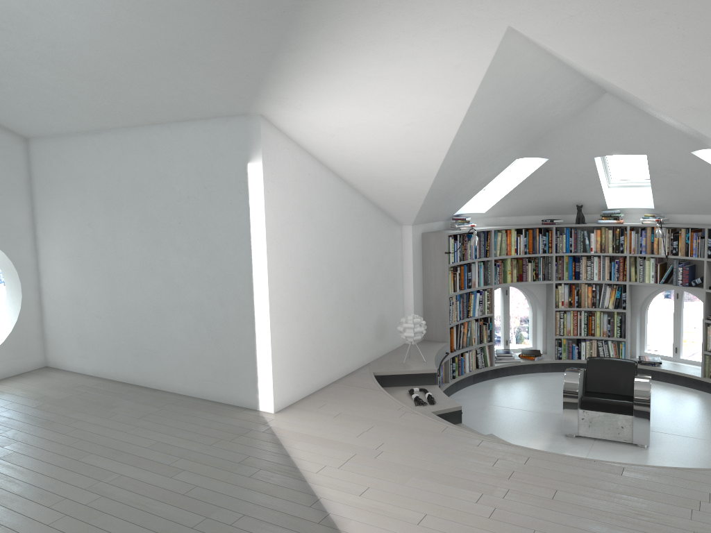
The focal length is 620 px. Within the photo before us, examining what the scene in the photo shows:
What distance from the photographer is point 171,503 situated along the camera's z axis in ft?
12.9

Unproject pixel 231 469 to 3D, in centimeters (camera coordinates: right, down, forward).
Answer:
(-89, 158, 439)

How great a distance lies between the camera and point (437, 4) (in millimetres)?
3413

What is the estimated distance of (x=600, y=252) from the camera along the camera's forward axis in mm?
8323

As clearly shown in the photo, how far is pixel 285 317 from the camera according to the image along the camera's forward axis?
219 inches

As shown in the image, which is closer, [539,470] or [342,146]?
[539,470]

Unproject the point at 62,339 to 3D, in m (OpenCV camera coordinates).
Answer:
(-3.31, 1.04, 6.95)

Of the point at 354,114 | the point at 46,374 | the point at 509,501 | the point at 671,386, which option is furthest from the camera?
the point at 671,386

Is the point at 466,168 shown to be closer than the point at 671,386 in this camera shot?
Yes

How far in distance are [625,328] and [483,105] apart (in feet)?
16.4

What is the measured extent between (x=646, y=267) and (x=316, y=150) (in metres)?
4.92

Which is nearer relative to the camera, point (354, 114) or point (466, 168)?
point (354, 114)

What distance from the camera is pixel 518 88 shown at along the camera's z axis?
4660 millimetres

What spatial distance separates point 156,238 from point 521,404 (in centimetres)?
461

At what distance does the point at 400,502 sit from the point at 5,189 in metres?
5.46

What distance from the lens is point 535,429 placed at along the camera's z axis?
21.8 feet

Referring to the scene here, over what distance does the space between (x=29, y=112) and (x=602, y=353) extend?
7539mm

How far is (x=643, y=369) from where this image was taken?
8.16m

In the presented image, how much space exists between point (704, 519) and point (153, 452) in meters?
3.75

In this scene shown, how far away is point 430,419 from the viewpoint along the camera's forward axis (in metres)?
5.20

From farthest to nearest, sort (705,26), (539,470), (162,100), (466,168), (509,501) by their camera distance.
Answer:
(466,168)
(162,100)
(539,470)
(509,501)
(705,26)

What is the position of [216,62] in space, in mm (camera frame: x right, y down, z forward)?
(-1005, -1350, 4466)

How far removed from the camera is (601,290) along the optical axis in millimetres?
8499
